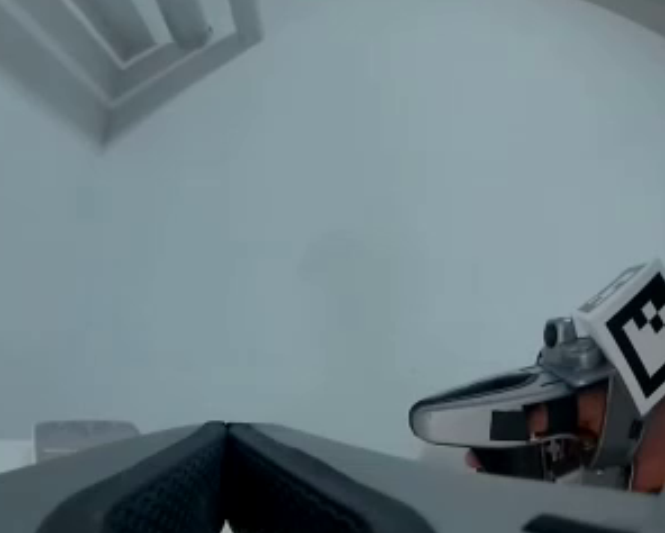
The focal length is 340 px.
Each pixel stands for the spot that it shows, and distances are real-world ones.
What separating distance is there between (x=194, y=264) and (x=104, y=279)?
308 millimetres

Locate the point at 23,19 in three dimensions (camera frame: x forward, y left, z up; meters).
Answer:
(0.490, 0.717, 0.644)

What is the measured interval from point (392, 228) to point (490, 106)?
21.47 inches

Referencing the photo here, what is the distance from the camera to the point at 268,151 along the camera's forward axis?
0.979 m

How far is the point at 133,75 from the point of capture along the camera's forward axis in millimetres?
979

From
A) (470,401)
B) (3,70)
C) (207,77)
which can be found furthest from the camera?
(207,77)

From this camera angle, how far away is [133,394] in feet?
2.803

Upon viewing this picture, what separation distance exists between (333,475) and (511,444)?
7.22 inches

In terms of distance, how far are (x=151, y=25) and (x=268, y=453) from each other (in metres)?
1.367

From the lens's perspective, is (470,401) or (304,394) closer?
(470,401)

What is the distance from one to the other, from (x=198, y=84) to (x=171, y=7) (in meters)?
0.270

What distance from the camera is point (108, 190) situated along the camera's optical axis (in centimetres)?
92.1

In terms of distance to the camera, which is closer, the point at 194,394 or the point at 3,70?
the point at 3,70

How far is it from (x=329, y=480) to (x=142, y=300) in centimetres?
99.1

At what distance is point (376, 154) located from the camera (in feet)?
3.301

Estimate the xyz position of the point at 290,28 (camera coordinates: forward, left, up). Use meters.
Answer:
(1.048, 0.099, 0.835)

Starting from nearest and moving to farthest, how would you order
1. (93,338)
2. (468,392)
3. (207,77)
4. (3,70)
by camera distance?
(468,392) < (3,70) < (93,338) < (207,77)

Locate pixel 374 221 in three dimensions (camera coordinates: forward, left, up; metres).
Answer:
(0.979, -0.118, 0.125)

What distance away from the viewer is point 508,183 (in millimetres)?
1033

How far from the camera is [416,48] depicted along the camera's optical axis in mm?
1072

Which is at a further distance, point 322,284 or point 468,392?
point 322,284

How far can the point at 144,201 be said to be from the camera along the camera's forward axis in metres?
0.928

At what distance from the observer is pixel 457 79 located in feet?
3.497
